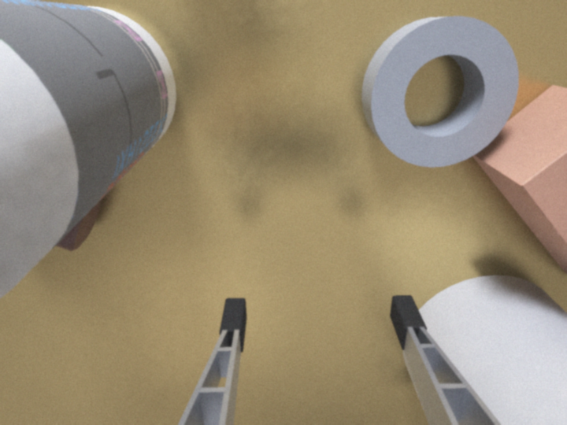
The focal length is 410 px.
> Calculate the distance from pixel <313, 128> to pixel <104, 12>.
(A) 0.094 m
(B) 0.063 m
A
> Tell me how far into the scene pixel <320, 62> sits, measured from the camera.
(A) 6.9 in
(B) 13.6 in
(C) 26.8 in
A
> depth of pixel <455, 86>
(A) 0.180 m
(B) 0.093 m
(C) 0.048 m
A
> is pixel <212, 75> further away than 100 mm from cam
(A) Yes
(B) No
A
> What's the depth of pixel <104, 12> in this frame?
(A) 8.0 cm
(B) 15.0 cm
B
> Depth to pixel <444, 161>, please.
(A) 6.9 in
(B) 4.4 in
A
